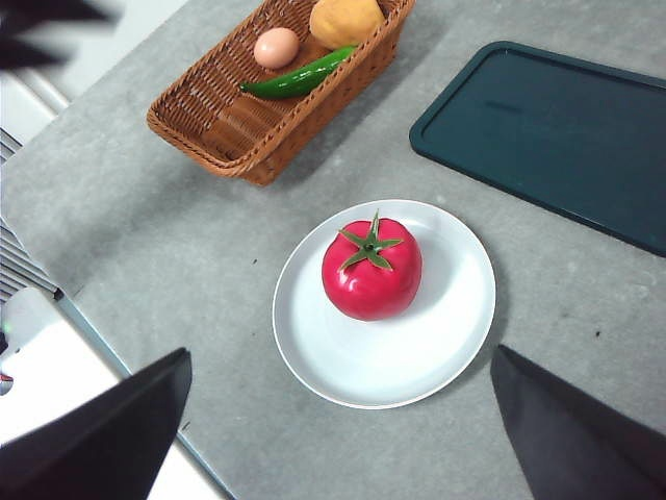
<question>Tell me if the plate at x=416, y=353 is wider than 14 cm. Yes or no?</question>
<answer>yes</answer>
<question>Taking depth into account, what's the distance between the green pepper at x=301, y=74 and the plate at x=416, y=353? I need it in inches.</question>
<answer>13.3 in or so.</answer>
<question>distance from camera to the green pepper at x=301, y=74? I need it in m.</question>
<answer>Somewhere near 0.527 m.</answer>
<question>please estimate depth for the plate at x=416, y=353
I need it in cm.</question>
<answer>36.4 cm, roughly.</answer>
